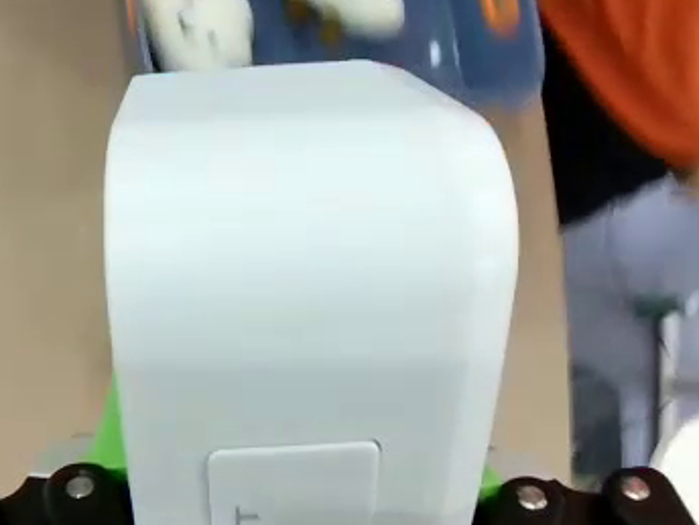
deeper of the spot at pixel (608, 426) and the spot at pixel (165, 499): spot at pixel (608, 426)
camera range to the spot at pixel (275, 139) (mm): 75
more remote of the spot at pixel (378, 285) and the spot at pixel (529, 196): spot at pixel (529, 196)
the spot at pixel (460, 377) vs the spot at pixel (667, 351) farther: spot at pixel (667, 351)
